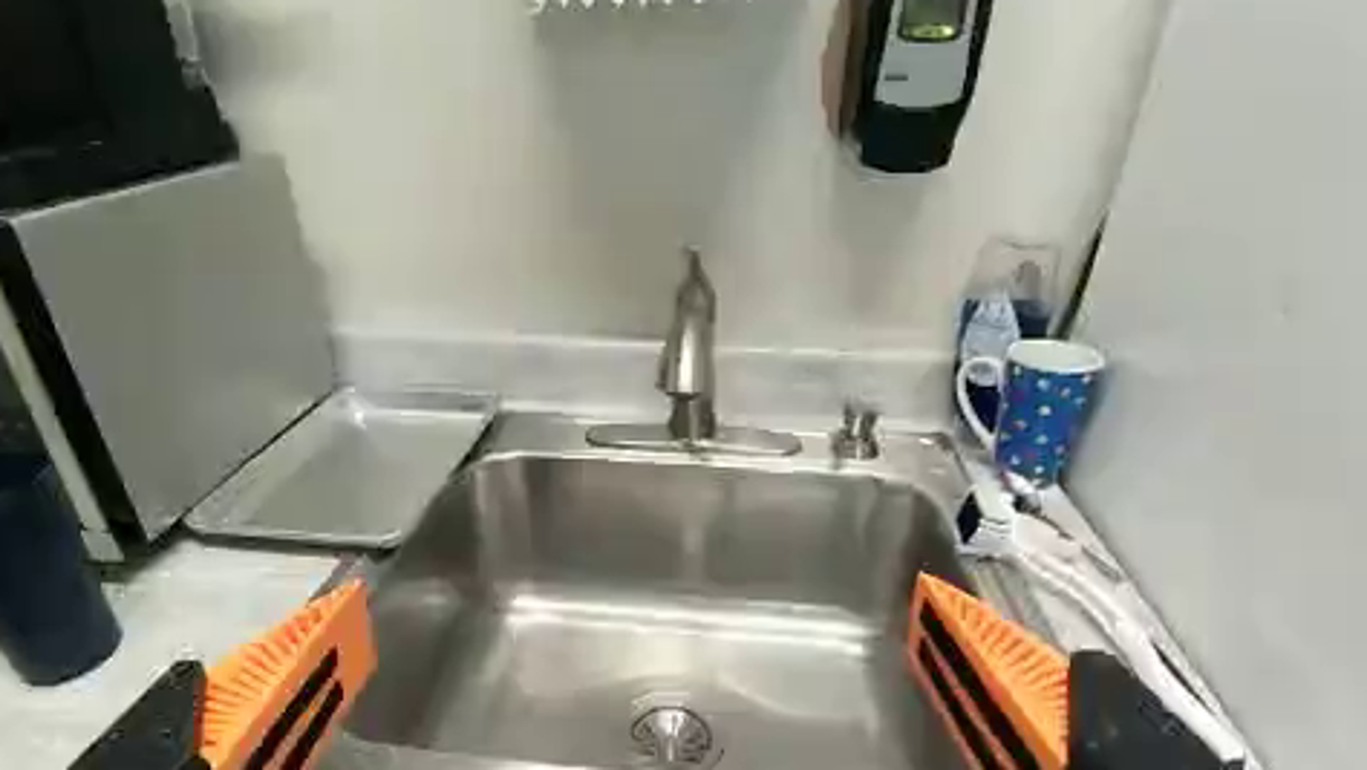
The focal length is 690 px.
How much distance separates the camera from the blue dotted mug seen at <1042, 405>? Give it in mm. Measured from the camera, the blue dotted mug seen at <1042, 405> is 679 millimetres away.
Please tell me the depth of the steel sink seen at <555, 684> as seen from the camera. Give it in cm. The steel sink seen at <555, 684> sits 77.5 centimetres from the camera.
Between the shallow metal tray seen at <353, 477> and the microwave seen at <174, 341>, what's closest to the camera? When the shallow metal tray seen at <353, 477> and the microwave seen at <174, 341> are compared by distance to the camera, the closer is the microwave.
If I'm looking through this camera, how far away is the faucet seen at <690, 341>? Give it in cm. The faucet seen at <690, 341> sits 76.1 centimetres from the camera.
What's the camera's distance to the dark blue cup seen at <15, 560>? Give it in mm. From where the picture was taken, the dark blue cup seen at <15, 560> is about 466 millimetres away.
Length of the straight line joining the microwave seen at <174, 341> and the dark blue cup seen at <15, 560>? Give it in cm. The dark blue cup seen at <15, 560> lies at a distance from the microwave seen at <174, 341> of about 24.4 centimetres.
